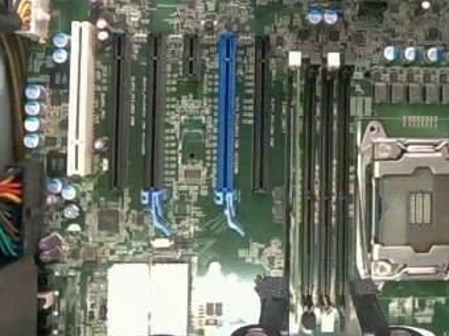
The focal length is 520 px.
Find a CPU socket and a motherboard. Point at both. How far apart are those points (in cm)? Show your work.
CPU socket: at (420, 220), depth ≈ 31.5 cm
Motherboard: at (235, 127), depth ≈ 31.1 cm
Gap in the image plane ≈ 12.5 cm
Depth gap = 31.5 − 31.1 = 0.4 cm
Distance = √(gap in the image plane² + depth gap²) = √(12.5² + 0.4²) = 12.5 cm
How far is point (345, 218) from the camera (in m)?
0.31
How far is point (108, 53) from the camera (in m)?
0.31
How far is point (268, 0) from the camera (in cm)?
31.6
